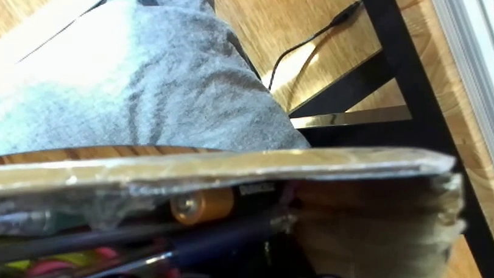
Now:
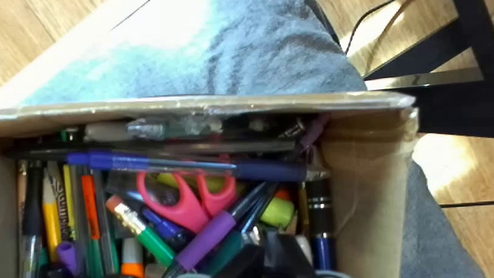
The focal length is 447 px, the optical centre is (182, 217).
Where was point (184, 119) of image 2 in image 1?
[87, 204]
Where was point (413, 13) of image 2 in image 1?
[327, 54]
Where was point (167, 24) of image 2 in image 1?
[81, 58]
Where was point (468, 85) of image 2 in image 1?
[393, 124]
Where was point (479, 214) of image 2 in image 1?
hidden
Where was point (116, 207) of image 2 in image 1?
out of view
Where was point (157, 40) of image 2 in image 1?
[70, 75]
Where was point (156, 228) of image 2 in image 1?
out of view
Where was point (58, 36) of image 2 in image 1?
out of view
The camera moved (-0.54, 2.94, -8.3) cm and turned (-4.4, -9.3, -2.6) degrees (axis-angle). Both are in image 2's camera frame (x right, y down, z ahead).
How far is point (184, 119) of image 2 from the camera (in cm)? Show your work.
Same point in image 1: (87, 204)
Lens distortion: small
Corrected for the turn = (87, 204) rotated by (4.4, 9.3, 2.6) degrees = (162, 167)
Shift in y = 167 - 119 = 48 px
Pixels from centre = 167 - 217 = -50 px
Depth = (focal length * move down - pixels from centre * move ahead) / shift = (447 * 2.94 - (-50) * (-8.3)) / 48 = (1314.18 - 415) / 48 = 899.18 / 48 = 18.7 cm
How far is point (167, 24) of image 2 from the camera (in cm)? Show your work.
Same point in image 1: (81, 58)
Lens distortion: small
Corrected for the turn = (81, 58) rotated by (4.4, 9.3, 2.6) degrees = (161, 19)
Shift in x = 161 - 167 = -6 px, too small to triangulate
Depth by eye ~ 73.3 cm
